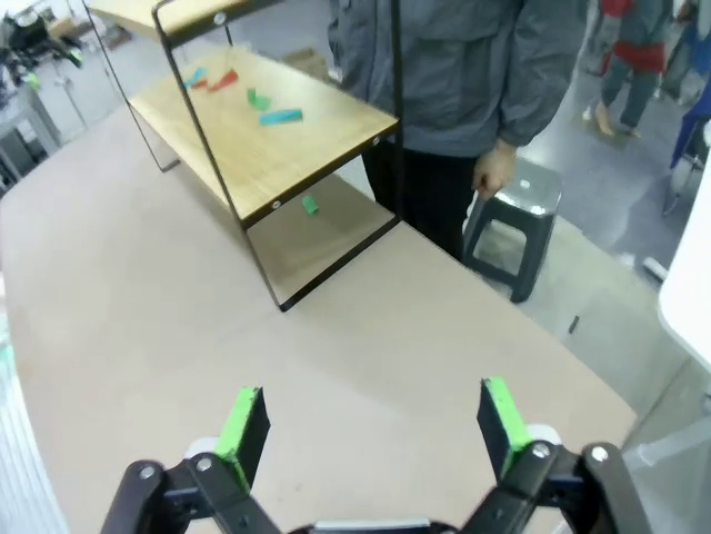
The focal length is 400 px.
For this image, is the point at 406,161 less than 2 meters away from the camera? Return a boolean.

True

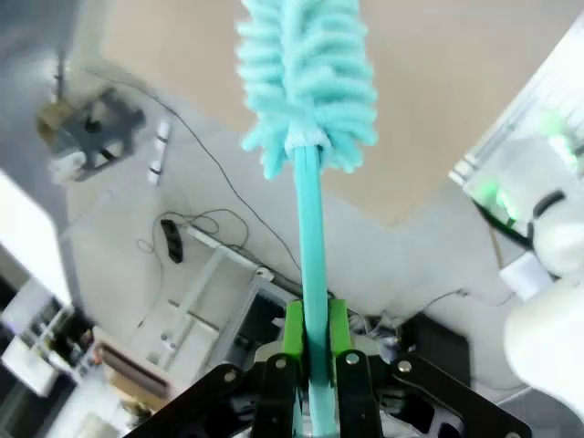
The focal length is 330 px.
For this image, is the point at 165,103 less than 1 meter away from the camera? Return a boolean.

False

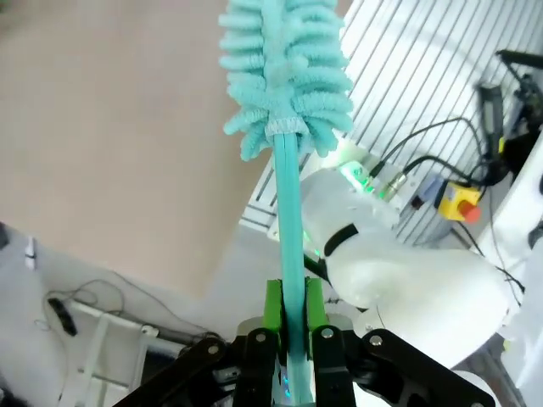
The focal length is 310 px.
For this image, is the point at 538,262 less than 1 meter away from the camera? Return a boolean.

True

